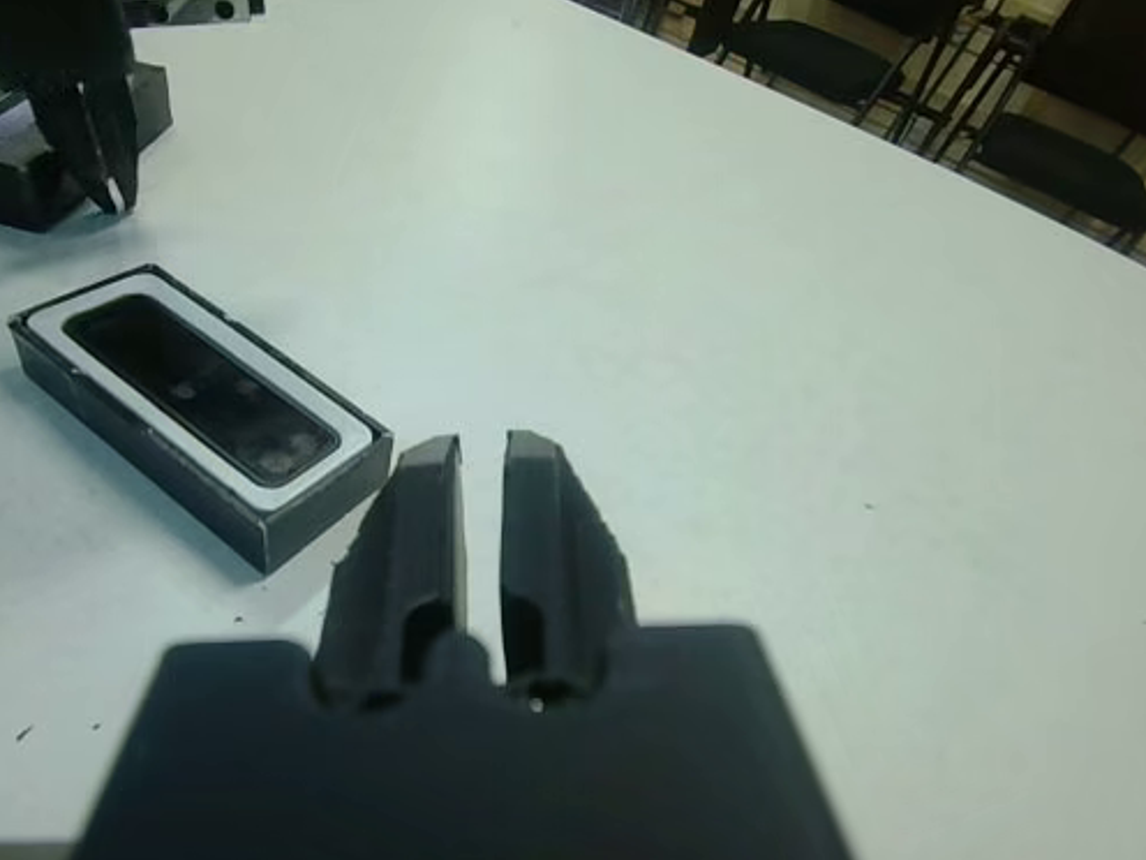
- true width of the box: 5.3 cm
- camera range to the box: 19.2 cm
